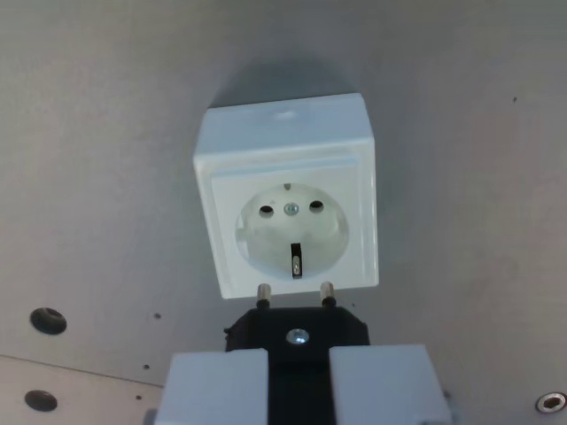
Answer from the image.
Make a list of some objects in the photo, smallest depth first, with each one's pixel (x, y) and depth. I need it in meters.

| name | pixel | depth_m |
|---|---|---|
| metal bolt | [298, 336] | 0.115 |
| white power socket | [287, 189] | 0.184 |
| metal bolt | [291, 209] | 0.202 |
| metal bolt | [551, 402] | 0.302 |

